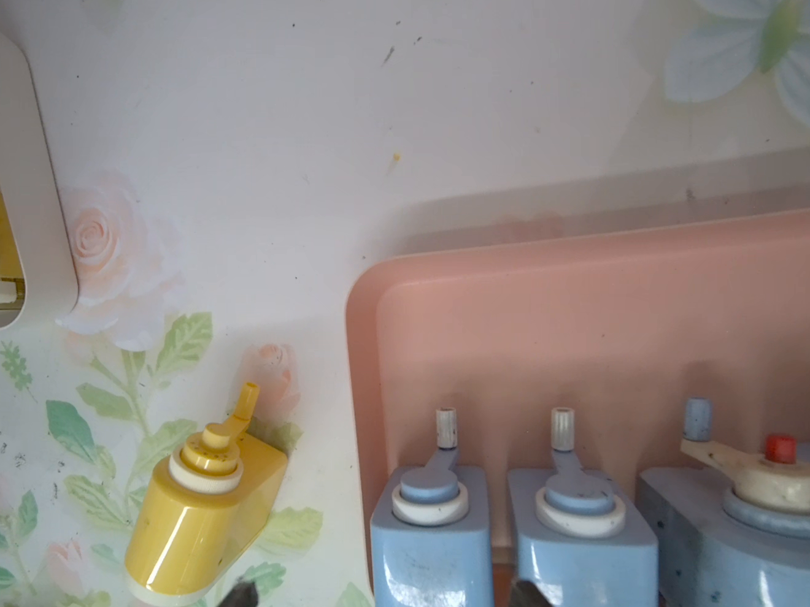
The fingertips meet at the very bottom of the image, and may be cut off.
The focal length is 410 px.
Please find the distance between the yellow sharpener seen at (211, 494) and the gripper's fingertips. A rough figure will do. Say it as you would aloud. Fourteen centimetres
Camera distance of the pink tray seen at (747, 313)? A rough figure will do. Say it as you would aloud. Twenty-one centimetres
how much do we shift the wrist sideways to center the fingers on the pink tray
A rough figure will do. Say it as you would aloud. Right eighteen centimetres
Up or down, going by the wrist camera, to point the end effector at the pink tray? Up
